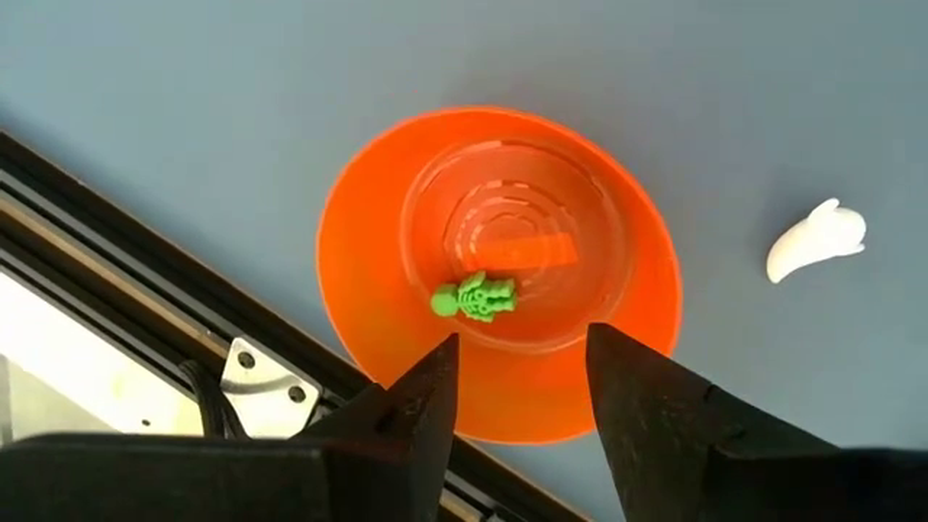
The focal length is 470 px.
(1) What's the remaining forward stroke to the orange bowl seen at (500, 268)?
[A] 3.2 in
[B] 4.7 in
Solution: [A] 3.2 in
